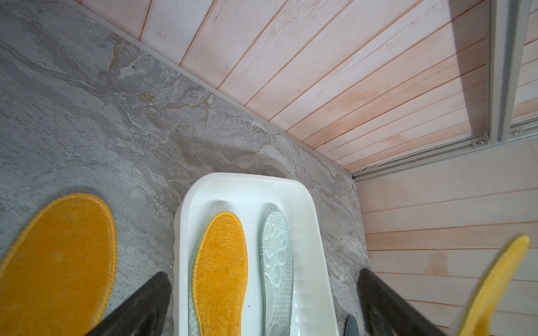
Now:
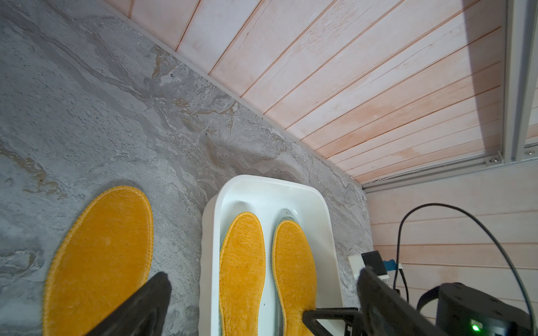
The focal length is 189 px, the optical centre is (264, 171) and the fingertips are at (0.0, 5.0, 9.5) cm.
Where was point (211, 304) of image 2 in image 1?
[179, 315]
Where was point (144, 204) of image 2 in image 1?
[103, 212]
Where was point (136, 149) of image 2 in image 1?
[92, 151]
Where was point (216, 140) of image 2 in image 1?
[189, 136]
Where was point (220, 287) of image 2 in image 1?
[196, 294]
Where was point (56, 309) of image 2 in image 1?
out of view
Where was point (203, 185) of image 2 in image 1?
[176, 185]
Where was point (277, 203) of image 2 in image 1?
[261, 199]
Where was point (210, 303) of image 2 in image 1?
[178, 314]
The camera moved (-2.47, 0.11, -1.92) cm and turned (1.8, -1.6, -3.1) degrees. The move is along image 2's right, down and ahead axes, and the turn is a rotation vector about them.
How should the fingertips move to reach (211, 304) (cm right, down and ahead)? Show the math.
In image 1: (179, 315)
Lens distortion: small
Corrected for the turn = (179, 315) rotated by (-1.8, 1.6, 3.1) degrees = (175, 318)
Disparity in x = 175 - 211 = -36 px
Pixels from centre = 175 - 264 = -89 px
Depth = (focal length · move right - pixels from centre · move ahead) / disparity = (189 · (-2.47) - (-89) · (-1.92)) / (-36) = (-466.83 - 170.88) / (-36) = -637.71 / (-36) = 17.7 cm
Right of the camera ≈ -5.0 cm
Down from the camera ≈ 11.6 cm
Offset = (right, down, depth) - fingertips = (-5.0, 11.6, 17.7) - (0.0, 5.0, 9.5) = (-5.0, 6.6, 8.2) cm
Between the fingers? no
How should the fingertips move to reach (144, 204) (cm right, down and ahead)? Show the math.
In image 1: (103, 212)
Lens distortion: small
Corrected for the turn = (103, 212) rotated by (-1.8, 1.6, 3.1) degrees = (109, 209)
Disparity in x = 109 - 144 = -35 px
Pixels from centre = 109 - 264 = -155 px
Depth = (focal length · move right - pixels from centre · move ahead) / disparity = (189 · (-2.47) - (-155) · (-1.92)) / (-35) = (-466.83 - 297.6) / (-35) = -764.43 / (-35) = 21.8 cm
Right of the camera ≈ -13.8 cm
Down from the camera ≈ 3.5 cm
Offset = (right, down, depth) - fingertips = (-13.8, 3.5, 21.8) - (0.0, 5.0, 9.5) = (-13.8, -1.5, 12.3) cm
Between the fingers? no
